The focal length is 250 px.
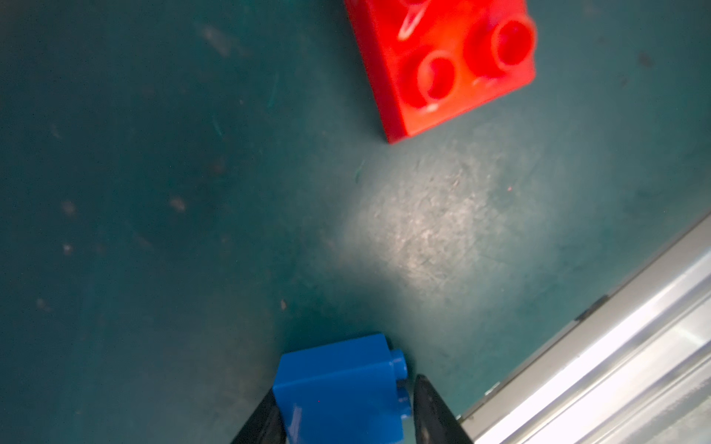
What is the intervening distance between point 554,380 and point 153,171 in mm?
168

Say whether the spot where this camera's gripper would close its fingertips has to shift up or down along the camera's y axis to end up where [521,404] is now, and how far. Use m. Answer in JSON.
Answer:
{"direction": "down", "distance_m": 0.018}

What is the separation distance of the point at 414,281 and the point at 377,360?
2.8cm

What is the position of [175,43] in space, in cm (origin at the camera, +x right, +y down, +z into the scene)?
(-4.8, -4.9, 6.7)

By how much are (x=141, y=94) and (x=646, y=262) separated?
0.18m

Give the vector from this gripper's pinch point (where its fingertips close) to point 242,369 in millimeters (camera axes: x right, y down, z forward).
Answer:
(-41, -3, 1)

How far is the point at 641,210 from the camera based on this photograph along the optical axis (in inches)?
3.54

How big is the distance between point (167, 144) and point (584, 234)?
14.3 centimetres

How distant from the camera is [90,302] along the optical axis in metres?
0.09

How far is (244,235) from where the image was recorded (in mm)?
82

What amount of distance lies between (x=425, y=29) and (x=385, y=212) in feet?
0.15

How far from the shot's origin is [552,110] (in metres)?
0.08

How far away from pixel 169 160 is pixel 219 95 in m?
0.02

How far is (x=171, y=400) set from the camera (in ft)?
0.32

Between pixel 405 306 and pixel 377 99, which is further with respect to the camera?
pixel 405 306

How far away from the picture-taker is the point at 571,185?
0.09m

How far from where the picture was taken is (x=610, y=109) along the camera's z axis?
0.262 ft

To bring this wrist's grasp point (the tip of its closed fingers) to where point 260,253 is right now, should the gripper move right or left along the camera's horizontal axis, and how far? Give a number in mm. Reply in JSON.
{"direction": "left", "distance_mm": 30}

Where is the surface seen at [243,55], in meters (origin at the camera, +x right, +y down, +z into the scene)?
(-0.030, -0.047, 0.069)

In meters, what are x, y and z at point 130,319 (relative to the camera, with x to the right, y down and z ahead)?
(-0.078, 0.028, 0.087)

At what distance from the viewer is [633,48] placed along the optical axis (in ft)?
0.25

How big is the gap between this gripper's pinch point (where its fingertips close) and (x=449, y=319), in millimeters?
43

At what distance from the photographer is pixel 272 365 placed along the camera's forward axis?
0.314 feet
